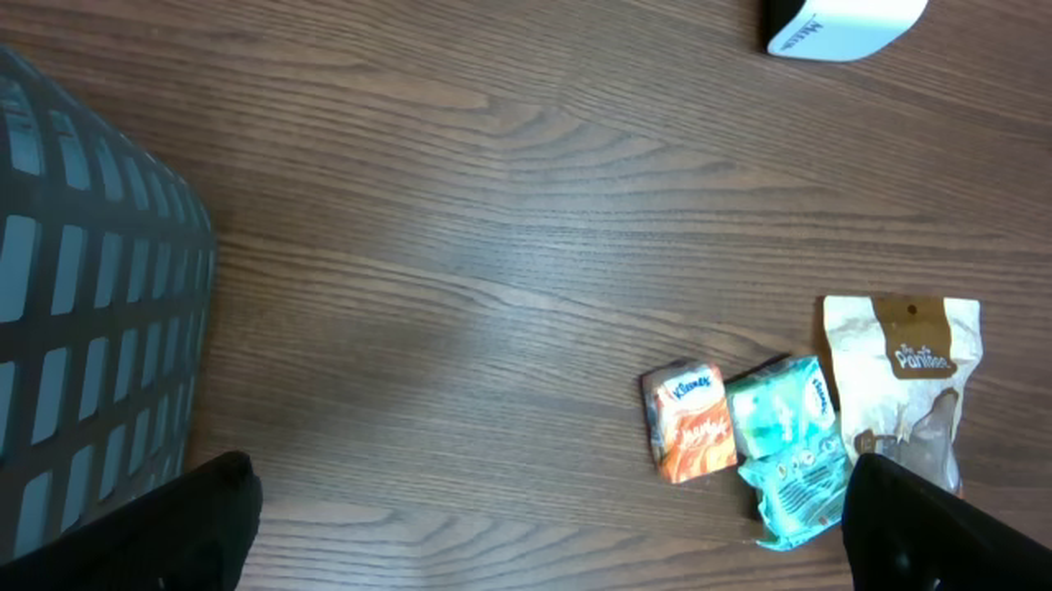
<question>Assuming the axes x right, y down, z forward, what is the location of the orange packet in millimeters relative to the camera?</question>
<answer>(108, 81, 361)</answer>
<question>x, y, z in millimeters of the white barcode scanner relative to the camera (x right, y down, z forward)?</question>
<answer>(207, -185, 366)</answer>
